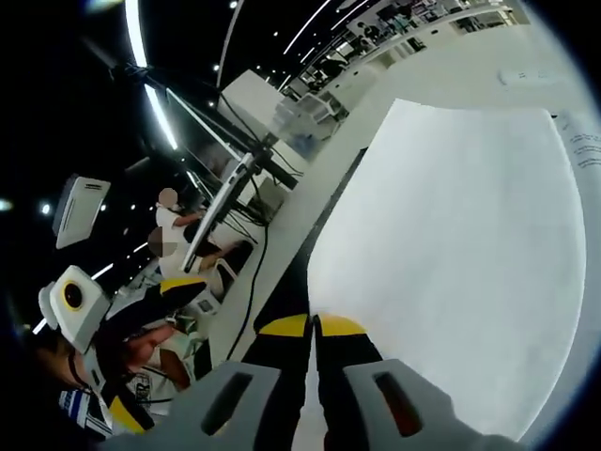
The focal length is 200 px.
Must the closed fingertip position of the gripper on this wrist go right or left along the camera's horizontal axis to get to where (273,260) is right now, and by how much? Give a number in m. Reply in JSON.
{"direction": "left", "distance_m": 0.059}

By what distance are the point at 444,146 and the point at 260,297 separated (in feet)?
0.987

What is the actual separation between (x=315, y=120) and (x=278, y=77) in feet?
7.030

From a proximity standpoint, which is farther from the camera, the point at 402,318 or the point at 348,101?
the point at 348,101

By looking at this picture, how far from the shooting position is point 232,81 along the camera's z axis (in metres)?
3.421

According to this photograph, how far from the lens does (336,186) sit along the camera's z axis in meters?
0.298

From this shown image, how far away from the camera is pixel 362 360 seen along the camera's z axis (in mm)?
64

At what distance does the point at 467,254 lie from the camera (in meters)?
0.095

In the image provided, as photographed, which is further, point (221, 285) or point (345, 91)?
point (345, 91)

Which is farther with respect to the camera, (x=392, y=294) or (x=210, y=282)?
(x=210, y=282)

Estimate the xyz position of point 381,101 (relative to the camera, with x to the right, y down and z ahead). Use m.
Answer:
(0.180, -0.312, 0.387)

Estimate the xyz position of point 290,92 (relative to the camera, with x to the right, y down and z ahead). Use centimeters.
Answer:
(-40.6, -319.0, 380.6)

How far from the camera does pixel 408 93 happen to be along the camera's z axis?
30.4 cm

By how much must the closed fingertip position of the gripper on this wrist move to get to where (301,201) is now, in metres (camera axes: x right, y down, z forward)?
(-0.016, -0.115, 0.247)

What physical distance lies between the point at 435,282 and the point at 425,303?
14mm

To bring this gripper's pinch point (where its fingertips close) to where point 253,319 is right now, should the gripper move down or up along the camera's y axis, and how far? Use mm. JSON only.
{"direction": "down", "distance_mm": 66}

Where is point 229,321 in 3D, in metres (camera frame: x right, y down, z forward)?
(-0.141, 0.166, 0.310)

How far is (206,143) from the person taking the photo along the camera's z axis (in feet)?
1.237

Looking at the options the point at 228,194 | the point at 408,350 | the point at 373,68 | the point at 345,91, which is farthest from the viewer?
the point at 345,91

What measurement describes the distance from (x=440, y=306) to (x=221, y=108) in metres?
5.064

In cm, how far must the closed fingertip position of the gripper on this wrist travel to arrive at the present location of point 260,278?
20.4

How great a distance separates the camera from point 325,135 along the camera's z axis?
314.8cm

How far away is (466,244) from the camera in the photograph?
0.323 feet

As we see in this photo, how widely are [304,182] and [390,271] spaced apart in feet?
1.096

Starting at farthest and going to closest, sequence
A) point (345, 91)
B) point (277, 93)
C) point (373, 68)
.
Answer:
point (277, 93) → point (345, 91) → point (373, 68)

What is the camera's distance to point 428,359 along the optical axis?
7.9 centimetres
